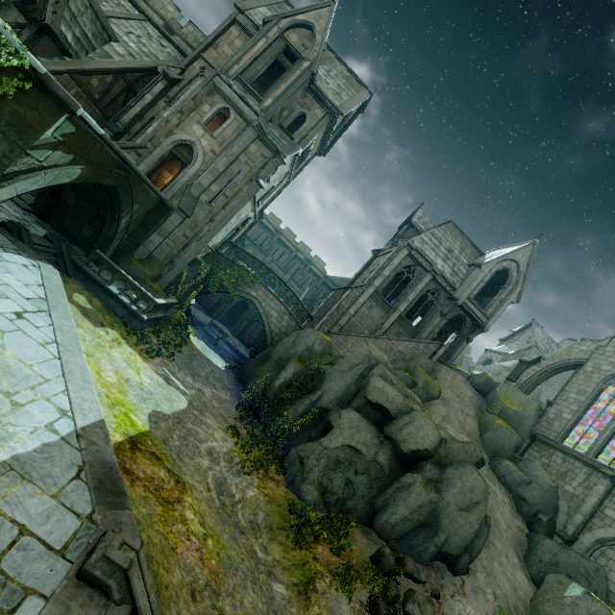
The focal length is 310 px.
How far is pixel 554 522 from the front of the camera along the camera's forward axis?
1752cm

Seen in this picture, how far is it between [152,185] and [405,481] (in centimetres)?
1776

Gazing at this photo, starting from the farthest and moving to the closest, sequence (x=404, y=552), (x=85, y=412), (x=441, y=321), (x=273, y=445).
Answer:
(x=441, y=321) → (x=273, y=445) → (x=404, y=552) → (x=85, y=412)

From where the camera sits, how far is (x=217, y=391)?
60.1ft

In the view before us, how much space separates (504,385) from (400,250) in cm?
1401

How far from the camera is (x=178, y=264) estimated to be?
62.3 feet

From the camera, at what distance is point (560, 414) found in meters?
22.8

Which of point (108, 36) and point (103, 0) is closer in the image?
point (108, 36)

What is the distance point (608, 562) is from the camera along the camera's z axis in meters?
15.7

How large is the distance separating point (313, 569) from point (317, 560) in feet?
1.17

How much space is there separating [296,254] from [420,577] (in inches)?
1530

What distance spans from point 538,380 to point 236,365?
2594 cm

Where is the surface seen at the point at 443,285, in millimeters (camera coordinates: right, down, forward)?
(12789, -2034, 28922)

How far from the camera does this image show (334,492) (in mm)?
13695

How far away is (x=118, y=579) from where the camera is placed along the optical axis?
4.27 meters

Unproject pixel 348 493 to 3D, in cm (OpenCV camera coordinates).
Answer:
(184, 836, 1383)

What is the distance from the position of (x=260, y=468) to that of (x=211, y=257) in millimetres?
14998

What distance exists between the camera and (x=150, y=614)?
15.3ft

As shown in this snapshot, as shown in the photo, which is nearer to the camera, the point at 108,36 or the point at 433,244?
the point at 108,36

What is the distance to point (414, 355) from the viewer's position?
86.3 feet

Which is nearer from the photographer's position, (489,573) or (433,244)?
(489,573)

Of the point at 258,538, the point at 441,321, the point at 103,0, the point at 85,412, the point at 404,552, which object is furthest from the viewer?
the point at 441,321

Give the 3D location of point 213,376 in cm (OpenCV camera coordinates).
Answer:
(-602, 442, 1977)
